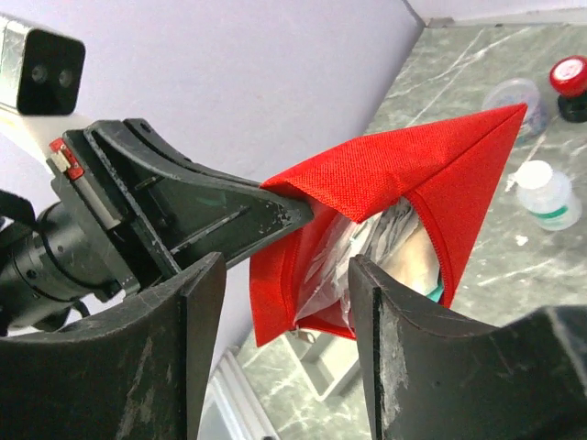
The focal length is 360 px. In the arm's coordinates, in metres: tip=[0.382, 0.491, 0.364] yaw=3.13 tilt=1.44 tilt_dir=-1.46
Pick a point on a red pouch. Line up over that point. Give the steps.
Red pouch: pixel (445, 165)
Going straight down, the gripper lands at: (541, 351)
Error right in the image ≈ 0.051 m (as if seen from straight overhead; perspective puts the point's pixel left of the landing spot)
Error up in the image ≈ 0.048 m
Image right, in the arm's axes = (cos(yaw), sin(yaw)) = (cos(3.13), sin(3.13)) = (-1.000, 0.012)
Image up, in the arm's axes = (-sin(yaw), cos(yaw)) = (-0.012, -1.000)
Move = error right * image right + error up * image up = 0.051 * (-1.000, 0.012) + 0.048 * (-0.012, -1.000) = (-0.052, -0.047) m
Goal = tip + move = (0.382, 0.491) + (-0.052, -0.047) = (0.330, 0.444) m
Length of the move = sqrt((-0.052)^2 + (-0.047)^2) = 0.070 m
Lined up before the move (within 0.02 m)? 0.070 >= 0.02, so no
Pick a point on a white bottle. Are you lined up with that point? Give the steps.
White bottle: pixel (545, 192)
Going straight down, the gripper lands at: (541, 351)
Error right in the image ≈ 0.063 m
Error up in the image ≈ 0.124 m
Image right, in the arm's axes = (cos(yaw), sin(yaw)) = (cos(3.13), sin(3.13)) = (-1.000, 0.012)
Image up, in the arm's axes = (-sin(yaw), cos(yaw)) = (-0.012, -1.000)
Move = error right * image right + error up * image up = 0.063 * (-1.000, 0.012) + 0.124 * (-0.012, -1.000) = (-0.064, -0.123) m
Goal = tip + move = (0.382, 0.491) + (-0.064, -0.123) = (0.318, 0.368) m
Length of the move = sqrt((-0.064)^2 + (-0.123)^2) = 0.139 m
Lined up (within 0.02 m)? 0.139 >= 0.02, so no
